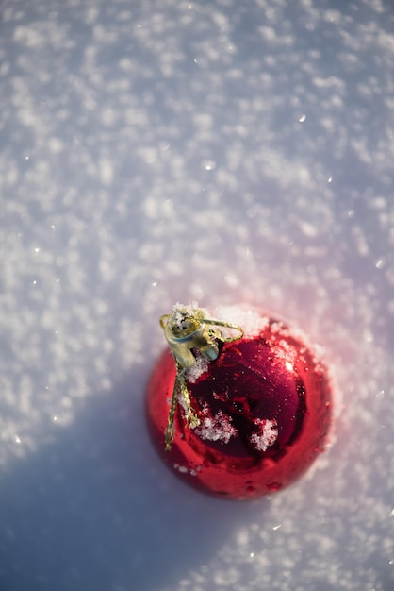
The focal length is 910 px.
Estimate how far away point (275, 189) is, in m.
0.315
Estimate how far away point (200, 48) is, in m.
0.324
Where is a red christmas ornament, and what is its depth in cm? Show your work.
Location: (236, 402)
Edges: (175, 306), (288, 483)
Apparent size = √((288 − 175)² + (483 − 306)²) = 210 px
True size ≈ 6.6 cm
Distance = focal length × true size / apparent size = 910 × 6.6 / 210 = 28.6 cm
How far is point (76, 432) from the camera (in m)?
0.307
